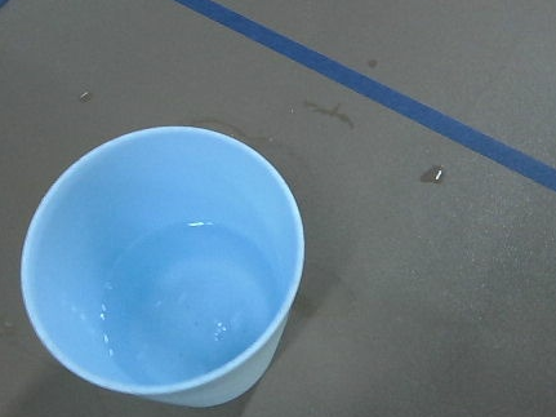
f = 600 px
Depth to the point at (x=142, y=309), please.
[A] 220 mm
[B] 346 mm
-> A
Could you estimate how far the point at (x=401, y=57) is from the camera?
[A] 194 mm
[B] 289 mm
[C] 645 mm
[D] 432 mm
-> B
I need to know which of the point at (x=516, y=31) and the point at (x=515, y=264) is farther from the camera.
[A] the point at (x=515, y=264)
[B] the point at (x=516, y=31)
-> B
Estimate how far from the lens the point at (x=230, y=94) is.
[A] 482 mm
[B] 166 mm
[C] 283 mm
-> C
Compute the norm of the vector from the point at (x=63, y=30) to the point at (x=515, y=264).
[A] 149 mm
[B] 398 mm
[C] 244 mm
[D] 651 mm
-> C
What's the camera's distance to the point at (x=63, y=30)?
[A] 306 mm
[B] 480 mm
[C] 1184 mm
[D] 754 mm
-> A
How far is the point at (x=401, y=57) from the point at (x=516, y=31)?
[A] 29 mm
[B] 57 mm
[C] 8 mm
[D] 15 mm
-> B
how far away is the point at (x=199, y=66) from the camera in this shot
[A] 292 mm
[B] 191 mm
-> A
